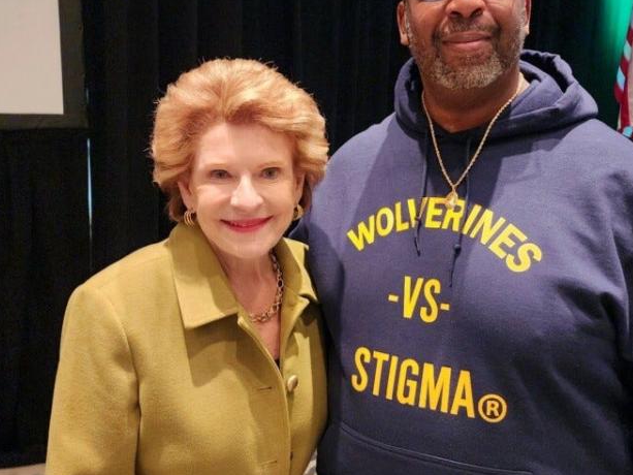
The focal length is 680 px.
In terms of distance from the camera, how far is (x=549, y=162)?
1068 millimetres

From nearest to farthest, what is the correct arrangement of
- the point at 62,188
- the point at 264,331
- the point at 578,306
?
the point at 578,306
the point at 264,331
the point at 62,188

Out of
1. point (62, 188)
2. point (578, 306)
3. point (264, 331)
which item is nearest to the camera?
point (578, 306)

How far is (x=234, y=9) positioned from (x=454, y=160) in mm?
2330

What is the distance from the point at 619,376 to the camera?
106 cm

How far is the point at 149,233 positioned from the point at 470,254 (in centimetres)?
235

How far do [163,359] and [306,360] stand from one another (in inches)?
10.1

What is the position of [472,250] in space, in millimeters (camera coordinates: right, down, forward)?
(249, 21, 1070)

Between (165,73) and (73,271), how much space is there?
0.99 meters

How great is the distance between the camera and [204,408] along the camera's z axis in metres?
1.05

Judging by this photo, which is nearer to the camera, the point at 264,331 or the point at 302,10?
the point at 264,331

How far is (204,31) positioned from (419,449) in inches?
103

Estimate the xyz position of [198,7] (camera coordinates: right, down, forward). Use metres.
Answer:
(-0.55, -1.08, 3.18)

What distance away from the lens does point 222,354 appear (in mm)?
1076

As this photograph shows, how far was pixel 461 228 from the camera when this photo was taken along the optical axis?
109 cm

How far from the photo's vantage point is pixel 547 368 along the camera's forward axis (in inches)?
39.7

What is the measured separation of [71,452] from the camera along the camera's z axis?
1.02 metres

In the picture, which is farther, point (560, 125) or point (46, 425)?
point (46, 425)

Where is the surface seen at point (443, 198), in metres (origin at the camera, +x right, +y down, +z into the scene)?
(0.21, -0.07, 1.13)

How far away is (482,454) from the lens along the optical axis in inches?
40.7

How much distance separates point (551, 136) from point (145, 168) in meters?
2.37

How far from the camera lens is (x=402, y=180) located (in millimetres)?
1184
